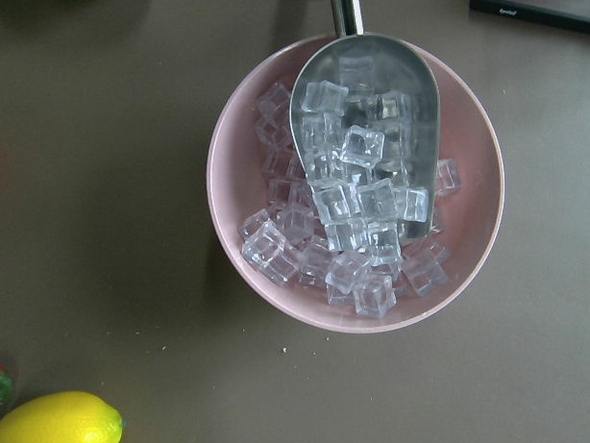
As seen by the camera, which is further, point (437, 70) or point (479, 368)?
point (479, 368)

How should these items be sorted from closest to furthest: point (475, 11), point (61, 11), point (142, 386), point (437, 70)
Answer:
point (437, 70) → point (142, 386) → point (61, 11) → point (475, 11)

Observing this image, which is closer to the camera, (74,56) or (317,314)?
(317,314)

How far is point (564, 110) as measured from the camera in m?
0.415

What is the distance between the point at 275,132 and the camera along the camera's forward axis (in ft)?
1.115

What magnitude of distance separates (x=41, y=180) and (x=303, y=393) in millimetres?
280

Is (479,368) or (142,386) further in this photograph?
(479,368)

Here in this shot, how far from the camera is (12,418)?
0.306m

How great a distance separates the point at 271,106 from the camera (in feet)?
1.053

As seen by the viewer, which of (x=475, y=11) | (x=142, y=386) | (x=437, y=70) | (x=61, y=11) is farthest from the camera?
(x=475, y=11)

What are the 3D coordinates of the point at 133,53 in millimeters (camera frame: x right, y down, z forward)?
(-141, -146, 386)

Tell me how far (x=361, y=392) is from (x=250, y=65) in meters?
0.299

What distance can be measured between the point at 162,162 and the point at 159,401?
7.71 inches

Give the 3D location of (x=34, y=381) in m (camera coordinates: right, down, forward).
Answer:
(-0.206, 0.127, 0.354)

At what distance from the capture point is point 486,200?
1.023 ft

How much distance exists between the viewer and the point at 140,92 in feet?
1.259

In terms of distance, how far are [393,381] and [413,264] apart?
0.122 meters

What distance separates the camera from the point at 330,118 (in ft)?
0.986

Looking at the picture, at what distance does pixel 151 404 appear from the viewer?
1.182 ft

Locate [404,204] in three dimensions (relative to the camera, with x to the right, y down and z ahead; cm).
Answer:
(7.4, -1.2, 30.1)

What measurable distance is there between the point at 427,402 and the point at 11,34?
0.474 m

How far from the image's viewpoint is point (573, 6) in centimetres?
41.5

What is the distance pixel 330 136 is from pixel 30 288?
0.269m
